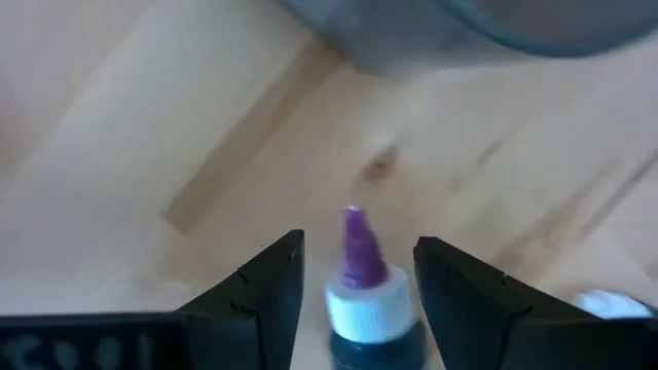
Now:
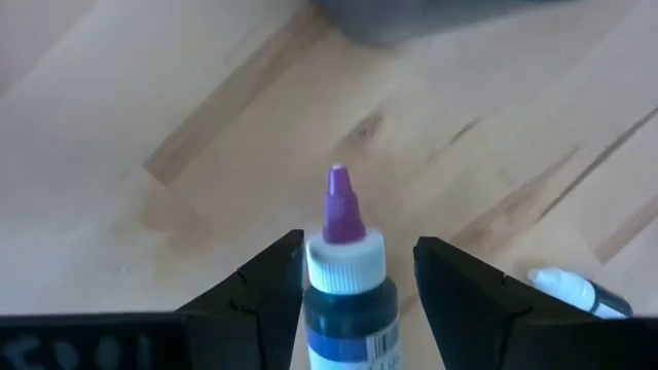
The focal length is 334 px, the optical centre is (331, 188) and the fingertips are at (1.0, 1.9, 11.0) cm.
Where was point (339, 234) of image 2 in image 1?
[360, 279]
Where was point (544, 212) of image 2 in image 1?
[583, 232]
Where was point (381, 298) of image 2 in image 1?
[408, 345]
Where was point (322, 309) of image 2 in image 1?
[348, 357]
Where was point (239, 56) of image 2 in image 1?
[252, 95]
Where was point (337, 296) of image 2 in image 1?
[363, 344]
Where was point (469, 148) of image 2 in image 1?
[494, 172]
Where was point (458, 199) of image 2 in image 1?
[488, 225]
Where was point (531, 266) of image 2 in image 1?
[575, 290]
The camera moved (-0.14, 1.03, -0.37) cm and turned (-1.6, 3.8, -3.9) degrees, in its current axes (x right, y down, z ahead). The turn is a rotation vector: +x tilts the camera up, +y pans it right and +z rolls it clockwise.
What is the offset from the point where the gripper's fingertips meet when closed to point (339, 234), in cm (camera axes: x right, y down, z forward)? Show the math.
Same point in image 1: (360, 279)
Lens distortion: small
Corrected for the turn = (360, 279) rotated by (1.6, -3.8, 3.9) degrees = (332, 270)
Parallax in y = 270 - 234 = 36 px
Pixels from centre = 270 - 188 = 82 px
Depth = (focal length · move down - pixels from centre · move ahead) / parallax = (334 · 1.03 - 82 · (-0.37)) / 36 = (344.02 - (-30.34)) / 36 = 374.36 / 36 = 10.4 cm
Right of the camera = (x - centre x) · depth / focal length = (339 - 331) · 10.4 / 334 = 0.2 cm
Down from the camera = (y - centre y) · depth / focal length = (234 - 188) · 10.4 / 334 = 1.4 cm
From the fingertips = (right, down, depth) - fingertips = (0.2, 1.4, 10.4) - (1.0, 1.9, 11.0) = (-0.8, -0.5, -0.6) cm
If I closed now, would that point be between the fingertips? yes
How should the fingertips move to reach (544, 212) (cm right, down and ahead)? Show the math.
Same point in image 1: (583, 232)
Lens distortion: small
Corrected for the turn = (583, 232) rotated by (1.6, -3.8, 3.9) degrees = (546, 236)
Parallax in y = 236 - 212 = 24 px
Pixels from centre = 236 - 188 = 48 px
Depth = (focal length · move down - pixels from centre · move ahead) / parallax = (334 · 1.03 - 48 · (-0.37)) / 24 = (344.02 - (-17.76)) / 24 = 361.78 / 24 = 15.1 cm
Right of the camera = (x - centre x) · depth / focal length = (544 - 331) · 15.1 / 334 = 9.6 cm
Down from the camera = (y - centre y) · depth / focal length = (212 - 188) · 15.1 / 334 = 1.1 cm
From the fingertips = (right, down, depth) - fingertips = (9.6, 1.1, 15.1) - (1.0, 1.9, 11.0) = (8.6, -0.8, 4.1) cm
If I closed now, would that point be between the fingertips? no
